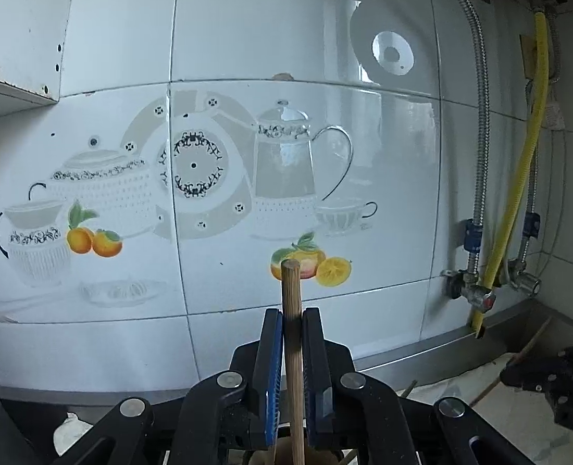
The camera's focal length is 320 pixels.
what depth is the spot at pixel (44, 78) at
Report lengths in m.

0.208 m

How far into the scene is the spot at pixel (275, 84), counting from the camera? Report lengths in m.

0.309 m

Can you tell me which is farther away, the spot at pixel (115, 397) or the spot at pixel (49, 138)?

the spot at pixel (115, 397)

